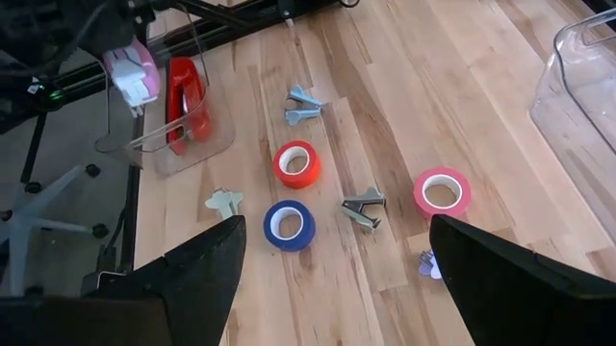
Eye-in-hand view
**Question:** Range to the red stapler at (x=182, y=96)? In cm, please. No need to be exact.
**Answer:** 52 centimetres

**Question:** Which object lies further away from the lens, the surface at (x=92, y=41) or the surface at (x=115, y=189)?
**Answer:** The surface at (x=115, y=189)

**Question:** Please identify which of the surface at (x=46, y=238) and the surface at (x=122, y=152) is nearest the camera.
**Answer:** The surface at (x=122, y=152)

